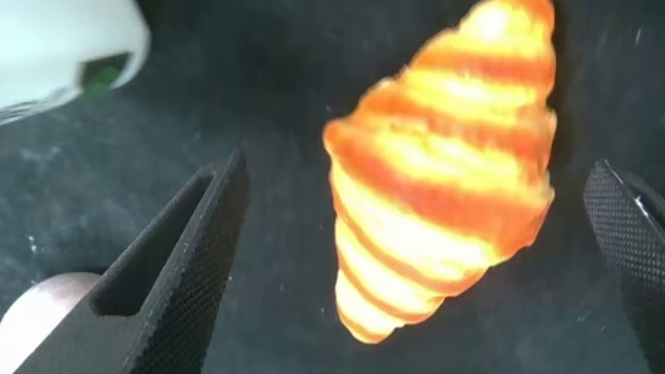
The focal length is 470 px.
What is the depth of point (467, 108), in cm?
14.4
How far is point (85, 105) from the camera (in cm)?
20.2
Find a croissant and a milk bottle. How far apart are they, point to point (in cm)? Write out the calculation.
Croissant: at (449, 155), depth ≈ 14.4 cm
Milk bottle: at (12, 39), depth ≈ 12.8 cm
Gap across the image ≈ 12.7 cm
Depth gap = 14.4 − 12.8 = 1.6 cm
Straight-line distance = √(gap across the image² + depth gap²) = √(12.7² + 1.6²) = 12.8 cm
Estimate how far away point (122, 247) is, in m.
0.234
